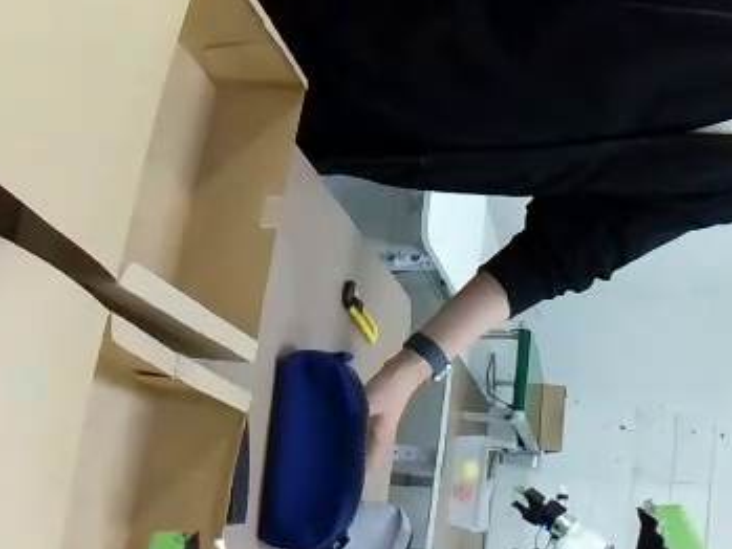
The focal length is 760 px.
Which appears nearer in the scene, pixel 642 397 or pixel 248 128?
pixel 248 128

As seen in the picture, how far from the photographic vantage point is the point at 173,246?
593 millimetres

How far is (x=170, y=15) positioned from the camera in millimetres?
425

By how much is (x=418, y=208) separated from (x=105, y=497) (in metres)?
1.031

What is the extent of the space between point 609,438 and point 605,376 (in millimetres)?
349

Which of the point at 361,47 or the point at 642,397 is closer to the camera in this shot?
the point at 361,47

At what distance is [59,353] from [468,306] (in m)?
0.672

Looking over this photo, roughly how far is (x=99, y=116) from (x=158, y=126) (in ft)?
0.702

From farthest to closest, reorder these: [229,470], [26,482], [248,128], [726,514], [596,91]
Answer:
[726,514] > [596,91] > [248,128] > [229,470] > [26,482]

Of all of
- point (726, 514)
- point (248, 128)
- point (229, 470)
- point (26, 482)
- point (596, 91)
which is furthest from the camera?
point (726, 514)

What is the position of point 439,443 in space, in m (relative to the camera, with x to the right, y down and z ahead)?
(0.210, 0.482, 2.135)

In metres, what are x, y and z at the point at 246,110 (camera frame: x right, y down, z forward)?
(-0.103, -0.143, 0.641)

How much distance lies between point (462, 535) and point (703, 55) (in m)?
1.917

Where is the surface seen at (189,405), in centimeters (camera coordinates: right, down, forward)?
(-13.4, 9.8, 56.0)

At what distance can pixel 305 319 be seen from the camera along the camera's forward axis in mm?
854

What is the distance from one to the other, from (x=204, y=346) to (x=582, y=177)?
1.656ft

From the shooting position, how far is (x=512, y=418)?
2.305 metres

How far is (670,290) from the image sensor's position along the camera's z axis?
13.138 feet

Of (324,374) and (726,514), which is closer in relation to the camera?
(324,374)

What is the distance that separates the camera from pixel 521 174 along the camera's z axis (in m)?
0.851

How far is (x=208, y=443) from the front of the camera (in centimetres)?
54.3

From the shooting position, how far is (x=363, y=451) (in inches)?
31.56

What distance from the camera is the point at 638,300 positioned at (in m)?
4.067
